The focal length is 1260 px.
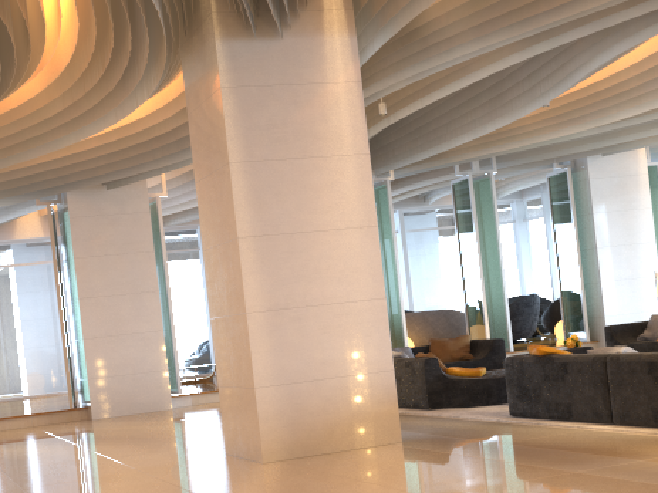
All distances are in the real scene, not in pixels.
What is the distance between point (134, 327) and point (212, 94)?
951 centimetres

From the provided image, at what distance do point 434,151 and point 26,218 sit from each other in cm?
1036

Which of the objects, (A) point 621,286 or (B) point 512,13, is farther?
(A) point 621,286

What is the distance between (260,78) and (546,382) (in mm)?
3613

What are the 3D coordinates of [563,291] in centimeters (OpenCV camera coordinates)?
(440, 86, 2348)

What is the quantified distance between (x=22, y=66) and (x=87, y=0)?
1.20 metres

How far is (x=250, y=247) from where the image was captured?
10.5 metres

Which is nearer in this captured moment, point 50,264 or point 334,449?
point 334,449

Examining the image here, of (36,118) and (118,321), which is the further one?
(118,321)

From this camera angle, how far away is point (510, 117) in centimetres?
1708

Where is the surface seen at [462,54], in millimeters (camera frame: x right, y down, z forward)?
(1284, -1834, 12171)

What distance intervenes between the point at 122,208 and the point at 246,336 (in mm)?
9800

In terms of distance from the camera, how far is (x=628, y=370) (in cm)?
974

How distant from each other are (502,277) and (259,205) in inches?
482

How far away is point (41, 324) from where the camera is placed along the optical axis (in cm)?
2681

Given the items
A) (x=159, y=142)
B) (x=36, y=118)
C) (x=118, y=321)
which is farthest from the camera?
(x=118, y=321)

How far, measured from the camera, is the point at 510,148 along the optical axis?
65.7 feet

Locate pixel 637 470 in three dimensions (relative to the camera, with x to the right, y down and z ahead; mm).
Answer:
(1865, 1357, 7493)

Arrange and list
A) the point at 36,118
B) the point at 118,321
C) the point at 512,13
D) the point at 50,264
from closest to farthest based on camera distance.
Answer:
the point at 512,13 < the point at 36,118 < the point at 118,321 < the point at 50,264

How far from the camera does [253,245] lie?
10498 mm

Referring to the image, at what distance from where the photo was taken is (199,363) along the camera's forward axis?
91.3 feet

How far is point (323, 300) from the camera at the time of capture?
10646 mm

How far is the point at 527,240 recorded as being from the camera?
30.5 m
